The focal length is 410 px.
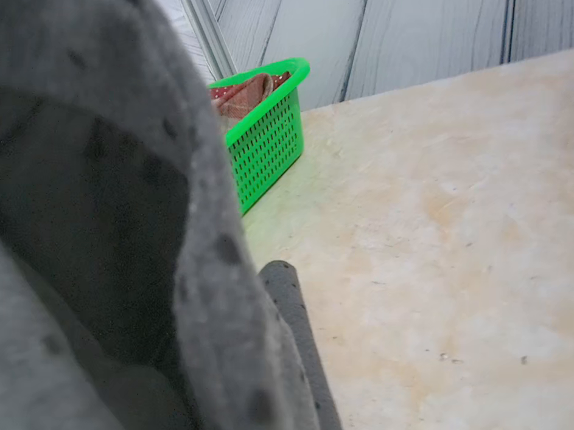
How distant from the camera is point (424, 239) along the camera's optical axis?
333mm

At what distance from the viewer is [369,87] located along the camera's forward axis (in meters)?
0.673

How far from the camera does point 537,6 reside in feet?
1.814

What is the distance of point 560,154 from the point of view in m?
0.363

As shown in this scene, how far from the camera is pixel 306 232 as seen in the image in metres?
0.389

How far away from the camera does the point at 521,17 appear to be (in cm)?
56.2

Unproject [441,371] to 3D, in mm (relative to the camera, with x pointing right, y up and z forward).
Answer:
(82, -82, 244)

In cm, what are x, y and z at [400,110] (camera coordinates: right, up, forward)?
(11.9, 10.7, 51.4)

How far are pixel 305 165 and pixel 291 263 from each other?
0.163 meters

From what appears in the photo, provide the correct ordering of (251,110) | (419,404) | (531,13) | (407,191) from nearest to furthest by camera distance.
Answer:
(419,404), (407,191), (251,110), (531,13)

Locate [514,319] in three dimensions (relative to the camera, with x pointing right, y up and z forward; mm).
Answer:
(122, -56, 259)

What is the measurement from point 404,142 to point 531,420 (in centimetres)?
28.7

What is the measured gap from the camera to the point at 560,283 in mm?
271

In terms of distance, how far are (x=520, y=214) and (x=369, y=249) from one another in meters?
0.098

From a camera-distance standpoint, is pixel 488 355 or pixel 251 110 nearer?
pixel 488 355

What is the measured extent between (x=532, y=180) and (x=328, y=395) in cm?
21.8

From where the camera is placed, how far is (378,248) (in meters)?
0.340

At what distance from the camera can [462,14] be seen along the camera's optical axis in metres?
0.588

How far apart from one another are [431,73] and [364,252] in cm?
37.1

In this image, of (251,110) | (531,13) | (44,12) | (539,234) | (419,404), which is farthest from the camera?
(531,13)

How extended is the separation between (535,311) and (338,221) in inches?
6.36

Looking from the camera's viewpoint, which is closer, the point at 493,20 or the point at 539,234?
the point at 539,234
